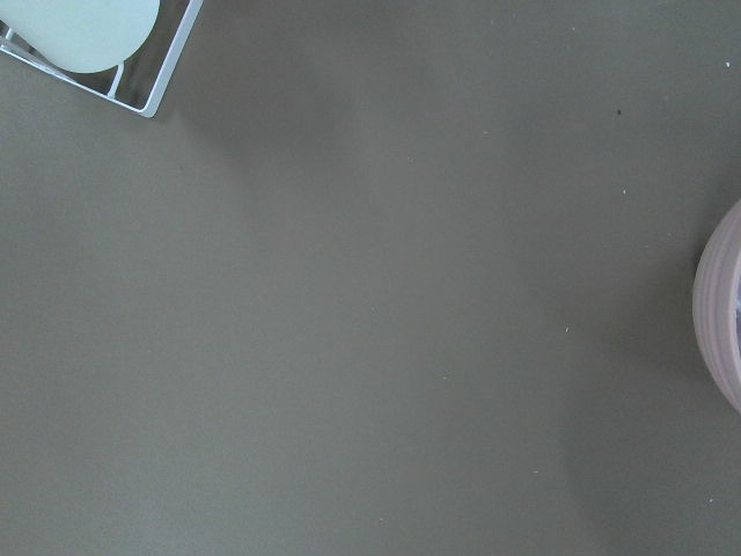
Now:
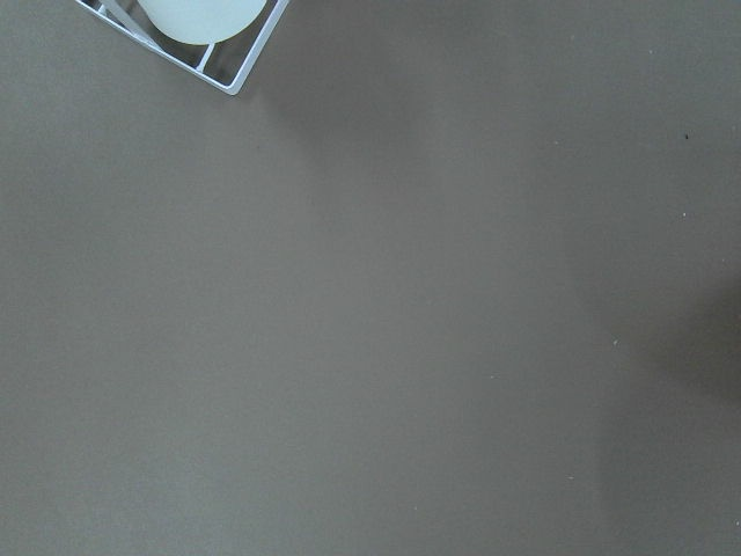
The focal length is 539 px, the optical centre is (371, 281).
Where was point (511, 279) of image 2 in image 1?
[454, 277]
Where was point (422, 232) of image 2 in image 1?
[358, 238]
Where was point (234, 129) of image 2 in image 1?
[154, 152]
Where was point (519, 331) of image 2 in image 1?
[468, 329]
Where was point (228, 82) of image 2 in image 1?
[142, 105]
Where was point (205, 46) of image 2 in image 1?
[114, 70]
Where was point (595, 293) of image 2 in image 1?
[542, 282]
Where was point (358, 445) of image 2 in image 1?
[317, 461]
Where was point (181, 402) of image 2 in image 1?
[131, 437]
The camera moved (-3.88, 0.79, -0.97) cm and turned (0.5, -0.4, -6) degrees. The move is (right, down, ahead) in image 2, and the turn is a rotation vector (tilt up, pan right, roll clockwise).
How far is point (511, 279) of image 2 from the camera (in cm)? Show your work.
Same point in image 1: (454, 277)
Lens distortion: small
Corrected for the turn = (454, 277) rotated by (-0.5, 0.4, 6) degrees = (458, 291)
Parallax in x = 458 − 511 = -53 px
Pixels from centre = 458 − 371 = 87 px
Depth = (focal length × move right − pixels from centre × move ahead) / parallax = (539 × (-3.88) − 87 × (-0.97)) / (-53) = (-2091.32 − (-84.39)) / (-53) = -2006.93 / (-53) = 37.9 cm
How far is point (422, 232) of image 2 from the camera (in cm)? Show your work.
Same point in image 1: (358, 238)
Lens distortion: small
Corrected for the turn = (358, 238) rotated by (-0.5, 0.4, 6) degrees = (366, 242)
Parallax in x = 366 − 422 = -56 px
Pixels from centre = 366 − 371 = -5 px
Depth = (focal length × move right − pixels from centre × move ahead) / parallax = (539 × (-3.88) − (-5) × (-0.97)) / (-56) = (-2091.32 − 4.85) / (-56) = -2096.17 / (-56) = 37.4 cm
